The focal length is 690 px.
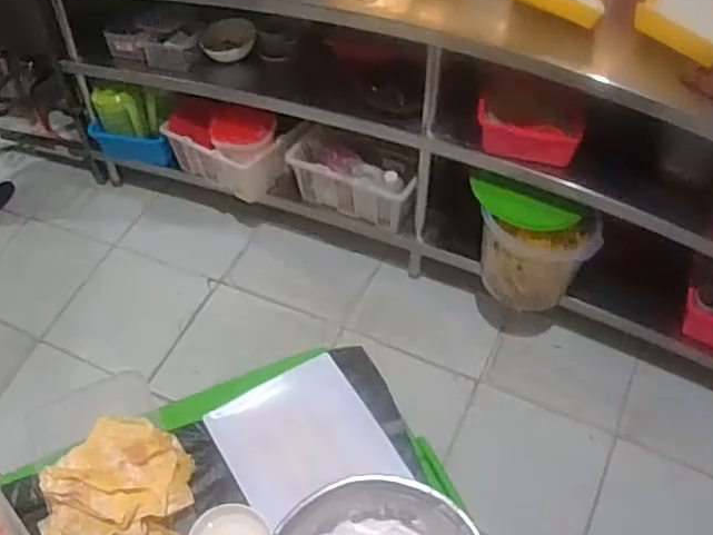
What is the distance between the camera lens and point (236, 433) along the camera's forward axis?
79.5cm

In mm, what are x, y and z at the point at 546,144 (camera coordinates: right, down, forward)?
(439, -300, 1544)

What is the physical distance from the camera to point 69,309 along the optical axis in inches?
80.86

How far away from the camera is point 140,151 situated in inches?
84.22

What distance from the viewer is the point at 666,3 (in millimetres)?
1382

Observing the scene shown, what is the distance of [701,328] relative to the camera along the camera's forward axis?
5.308 ft

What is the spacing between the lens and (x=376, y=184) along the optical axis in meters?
1.852

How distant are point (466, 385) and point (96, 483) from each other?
4.238 ft

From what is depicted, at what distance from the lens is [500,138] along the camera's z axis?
1.549 metres

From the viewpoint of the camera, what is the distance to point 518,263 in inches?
63.58

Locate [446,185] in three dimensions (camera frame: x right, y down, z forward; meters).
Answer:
(0.229, -0.214, 1.738)

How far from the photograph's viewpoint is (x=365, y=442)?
77.6 centimetres

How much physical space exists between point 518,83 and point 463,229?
1.482 ft

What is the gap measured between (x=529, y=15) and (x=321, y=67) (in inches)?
22.33

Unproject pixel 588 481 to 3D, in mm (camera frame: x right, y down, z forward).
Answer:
(609, 533, 1640)
